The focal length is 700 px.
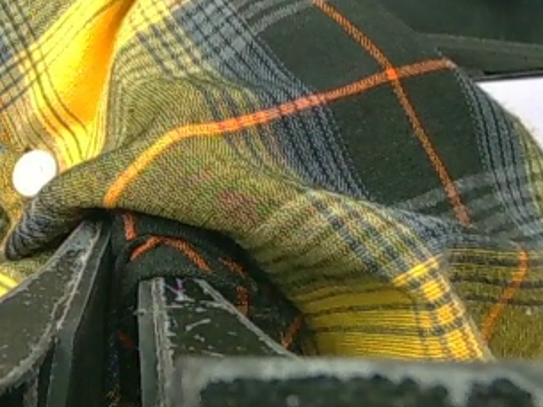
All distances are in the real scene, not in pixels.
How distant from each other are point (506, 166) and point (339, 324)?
0.045m

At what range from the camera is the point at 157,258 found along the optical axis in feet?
0.368

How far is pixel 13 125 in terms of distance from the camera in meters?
0.175

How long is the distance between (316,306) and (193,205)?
0.090 ft

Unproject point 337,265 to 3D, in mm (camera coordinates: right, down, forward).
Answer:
(10, 10, 115)

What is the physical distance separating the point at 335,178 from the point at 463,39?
0.239ft

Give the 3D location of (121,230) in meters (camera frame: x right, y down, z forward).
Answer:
(-0.026, 0.005, 0.119)

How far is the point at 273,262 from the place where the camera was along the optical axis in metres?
0.119

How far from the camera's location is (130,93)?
0.468 feet

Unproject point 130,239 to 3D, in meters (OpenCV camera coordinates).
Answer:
(-0.024, 0.006, 0.117)

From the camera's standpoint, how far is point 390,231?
11.6 cm

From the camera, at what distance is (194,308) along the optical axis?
3.80 inches

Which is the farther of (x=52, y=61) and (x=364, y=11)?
(x=52, y=61)

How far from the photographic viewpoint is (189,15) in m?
0.144

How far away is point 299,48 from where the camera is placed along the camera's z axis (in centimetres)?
13.4

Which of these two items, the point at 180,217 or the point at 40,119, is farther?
the point at 40,119

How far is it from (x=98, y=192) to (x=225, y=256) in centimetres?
2.5

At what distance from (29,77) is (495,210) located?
4.42 inches

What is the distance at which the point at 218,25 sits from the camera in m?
0.141
